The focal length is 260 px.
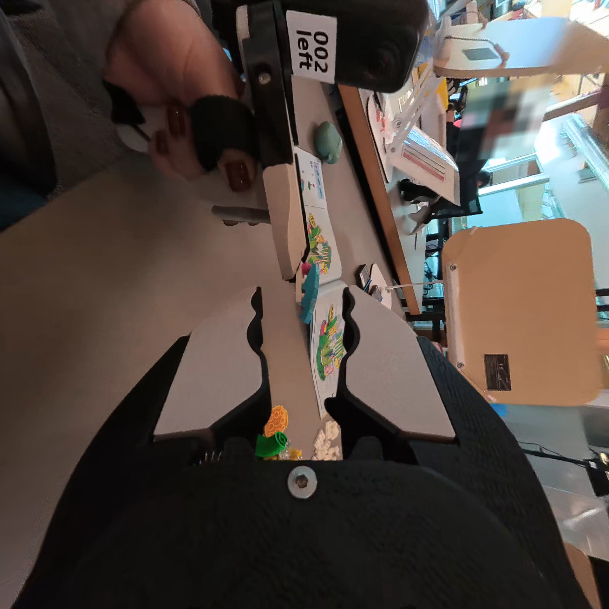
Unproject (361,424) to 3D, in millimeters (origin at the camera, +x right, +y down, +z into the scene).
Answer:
(16, 33, 70)

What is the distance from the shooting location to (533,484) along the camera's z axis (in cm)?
5.3

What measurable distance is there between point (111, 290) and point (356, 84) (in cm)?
21.4

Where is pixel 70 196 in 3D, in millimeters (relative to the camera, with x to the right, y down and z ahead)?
(-138, -64, 151)

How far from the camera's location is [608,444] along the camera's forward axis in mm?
2789

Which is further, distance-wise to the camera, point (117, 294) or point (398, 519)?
point (117, 294)

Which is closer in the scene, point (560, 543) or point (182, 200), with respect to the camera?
point (560, 543)

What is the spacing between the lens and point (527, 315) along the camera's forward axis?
47.7cm

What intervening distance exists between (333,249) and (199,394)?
0.371 metres

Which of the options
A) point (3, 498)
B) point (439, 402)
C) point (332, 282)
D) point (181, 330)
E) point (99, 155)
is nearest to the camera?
point (439, 402)

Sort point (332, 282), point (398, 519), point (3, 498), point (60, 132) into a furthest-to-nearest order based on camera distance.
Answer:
point (60, 132) > point (332, 282) > point (3, 498) > point (398, 519)

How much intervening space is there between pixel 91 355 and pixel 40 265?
5.7 cm

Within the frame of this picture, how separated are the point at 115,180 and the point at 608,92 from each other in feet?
23.098

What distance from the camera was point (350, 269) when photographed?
0.497m

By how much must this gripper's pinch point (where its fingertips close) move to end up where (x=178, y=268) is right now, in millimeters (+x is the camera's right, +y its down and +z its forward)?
(-100, -21, 60)

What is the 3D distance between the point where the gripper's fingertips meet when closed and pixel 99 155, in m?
0.935

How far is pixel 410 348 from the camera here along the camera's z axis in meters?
0.087

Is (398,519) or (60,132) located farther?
(60,132)

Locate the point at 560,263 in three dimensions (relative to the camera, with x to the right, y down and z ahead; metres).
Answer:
(0.463, -0.075, 0.462)

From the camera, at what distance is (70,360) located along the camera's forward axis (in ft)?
0.481

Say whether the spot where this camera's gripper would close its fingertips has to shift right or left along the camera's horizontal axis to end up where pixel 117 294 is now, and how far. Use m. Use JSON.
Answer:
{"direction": "left", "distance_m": 0.122}

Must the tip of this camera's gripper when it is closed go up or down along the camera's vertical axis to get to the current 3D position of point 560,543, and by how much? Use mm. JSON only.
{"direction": "down", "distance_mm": 51}

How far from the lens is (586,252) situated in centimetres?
45.1

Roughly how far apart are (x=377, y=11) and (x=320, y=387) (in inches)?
14.40

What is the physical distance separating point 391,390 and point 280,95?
0.421ft

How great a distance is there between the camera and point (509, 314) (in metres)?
0.485

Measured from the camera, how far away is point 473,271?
1.649 feet
